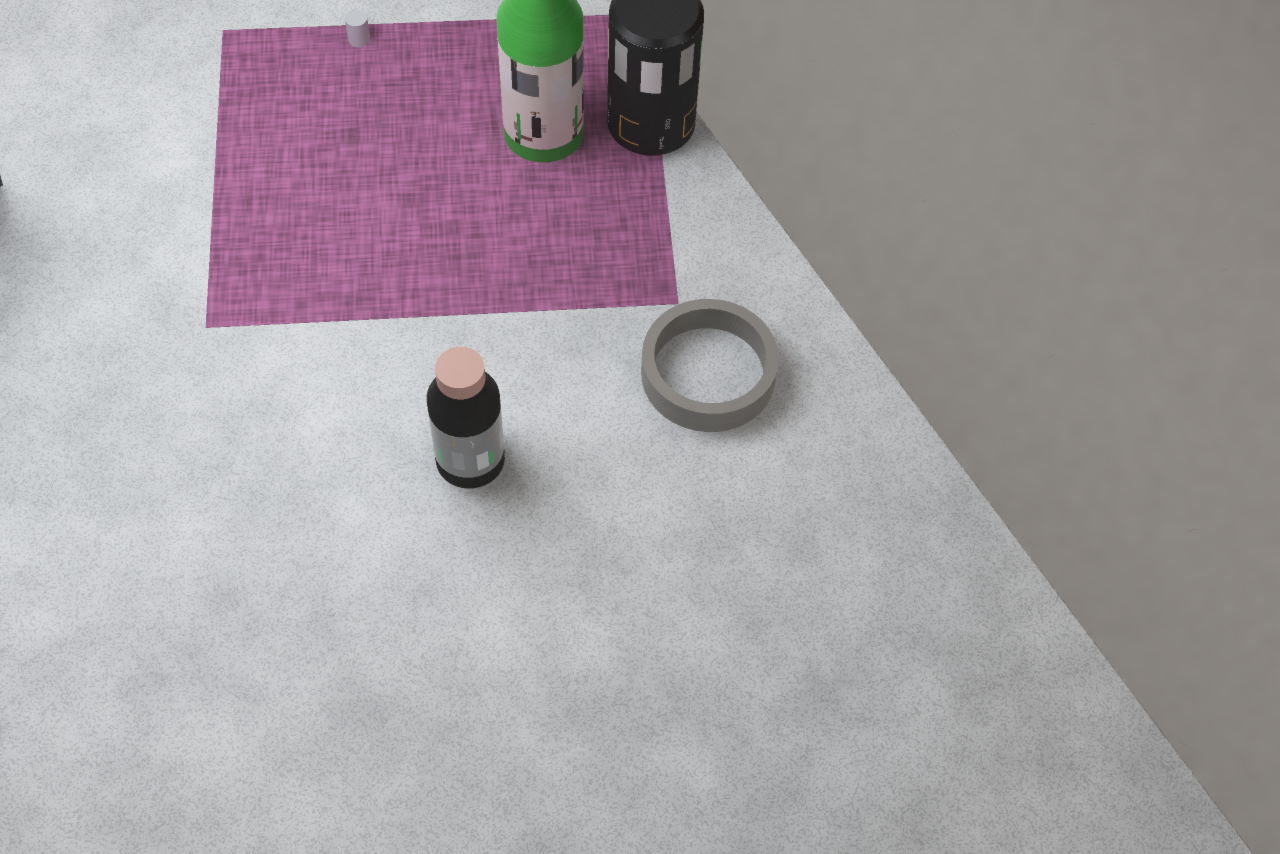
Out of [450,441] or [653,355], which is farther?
[653,355]

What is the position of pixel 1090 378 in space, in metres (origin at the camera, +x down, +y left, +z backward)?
(-0.055, -0.507, -1.946)

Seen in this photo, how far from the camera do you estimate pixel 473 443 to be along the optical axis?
3.565ft

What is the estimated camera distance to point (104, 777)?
1029 mm

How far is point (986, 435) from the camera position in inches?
74.95

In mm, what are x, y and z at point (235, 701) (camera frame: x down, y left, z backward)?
(168, 247, -1056)

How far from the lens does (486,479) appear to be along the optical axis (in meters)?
1.13

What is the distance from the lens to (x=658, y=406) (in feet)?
3.82

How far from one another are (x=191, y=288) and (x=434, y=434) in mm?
240

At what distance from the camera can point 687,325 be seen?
47.15 inches

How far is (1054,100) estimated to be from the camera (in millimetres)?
2155

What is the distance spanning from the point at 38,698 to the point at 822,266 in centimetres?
117.7

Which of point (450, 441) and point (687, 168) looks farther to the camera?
point (687, 168)

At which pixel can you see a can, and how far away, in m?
(653, 73), 1.201 m

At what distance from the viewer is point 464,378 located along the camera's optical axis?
104.7 cm

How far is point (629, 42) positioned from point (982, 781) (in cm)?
54.1

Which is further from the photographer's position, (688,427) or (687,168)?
(687,168)

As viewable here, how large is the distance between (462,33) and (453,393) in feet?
1.34
